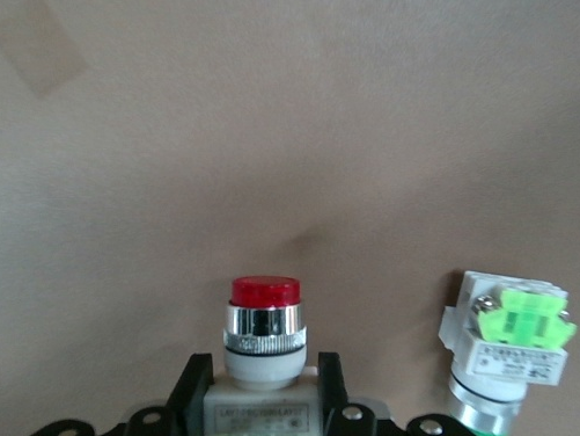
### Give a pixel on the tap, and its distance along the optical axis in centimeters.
can't see any tap

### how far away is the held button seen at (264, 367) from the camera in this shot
~14.6cm

